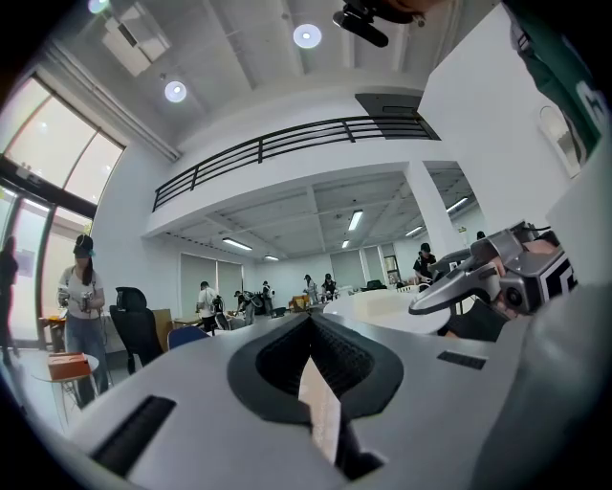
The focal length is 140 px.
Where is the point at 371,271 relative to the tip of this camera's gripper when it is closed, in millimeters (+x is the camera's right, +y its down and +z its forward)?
(2285, 912, 4760)

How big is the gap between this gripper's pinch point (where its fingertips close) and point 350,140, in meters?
2.547

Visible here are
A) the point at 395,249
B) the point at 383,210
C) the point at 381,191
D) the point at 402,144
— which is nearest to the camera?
the point at 402,144

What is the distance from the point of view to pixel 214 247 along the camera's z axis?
439.1 cm

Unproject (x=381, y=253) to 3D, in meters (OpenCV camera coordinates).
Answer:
(2.689, 0.321, 4.933)

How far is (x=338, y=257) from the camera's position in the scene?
5.091 metres

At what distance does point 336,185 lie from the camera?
2325mm

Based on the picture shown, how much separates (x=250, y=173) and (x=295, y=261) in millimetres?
3757

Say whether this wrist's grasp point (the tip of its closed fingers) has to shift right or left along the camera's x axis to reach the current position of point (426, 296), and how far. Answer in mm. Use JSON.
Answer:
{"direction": "right", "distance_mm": 128}

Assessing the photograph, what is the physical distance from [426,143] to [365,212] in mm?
2187

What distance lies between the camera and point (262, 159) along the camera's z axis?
208.6 cm

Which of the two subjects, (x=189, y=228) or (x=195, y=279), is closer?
(x=189, y=228)

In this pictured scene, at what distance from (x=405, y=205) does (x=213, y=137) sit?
201.23 inches

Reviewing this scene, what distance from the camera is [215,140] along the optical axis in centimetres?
253.6

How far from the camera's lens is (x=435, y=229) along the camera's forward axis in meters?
1.398

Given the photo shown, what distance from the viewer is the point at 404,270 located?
15.230ft

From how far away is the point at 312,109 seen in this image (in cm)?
231.3

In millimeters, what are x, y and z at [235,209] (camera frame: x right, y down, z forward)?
(-1348, -665, 2525)

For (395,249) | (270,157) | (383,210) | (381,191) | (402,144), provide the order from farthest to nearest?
1. (395,249)
2. (383,210)
3. (381,191)
4. (270,157)
5. (402,144)

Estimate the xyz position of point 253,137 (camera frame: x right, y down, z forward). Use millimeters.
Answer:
(-1045, -2100, 2361)

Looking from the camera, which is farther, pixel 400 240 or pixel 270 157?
pixel 400 240

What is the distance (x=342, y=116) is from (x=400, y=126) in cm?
108.8

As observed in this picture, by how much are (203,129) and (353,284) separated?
6.468 metres

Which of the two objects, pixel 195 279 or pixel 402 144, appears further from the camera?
pixel 195 279

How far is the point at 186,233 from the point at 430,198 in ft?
15.753

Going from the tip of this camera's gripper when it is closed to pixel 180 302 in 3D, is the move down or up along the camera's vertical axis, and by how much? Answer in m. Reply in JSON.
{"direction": "down", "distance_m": 1.445}

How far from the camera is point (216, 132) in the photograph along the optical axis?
256.5cm
